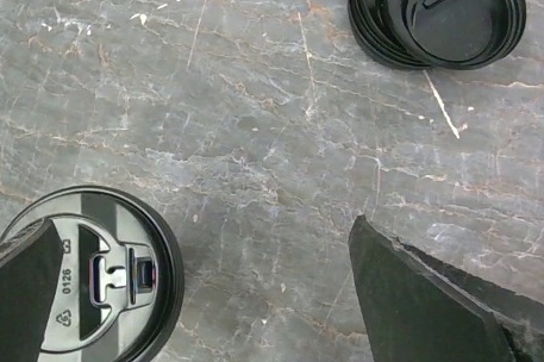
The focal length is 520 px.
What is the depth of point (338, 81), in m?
0.367
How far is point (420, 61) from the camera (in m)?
0.326
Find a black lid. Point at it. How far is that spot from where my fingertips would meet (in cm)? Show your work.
Where the fingertips would meet: at (203, 232), depth ≈ 15.0 cm
Black lid: at (455, 8), depth ≈ 33.2 cm
Ahead = object depth - fingertip depth = 33.2 - 15.0 = 18.2 cm
Right of the fingertips ≈ 16.1 cm
Down from the fingertips ≈ -12.4 cm
Straight-line distance = sqrt(ahead^2 + right^2 + down^2) = sqrt(18.2^2 + 16.1^2 + (-12.4)^2) = 27.3 cm
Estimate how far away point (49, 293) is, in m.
0.142
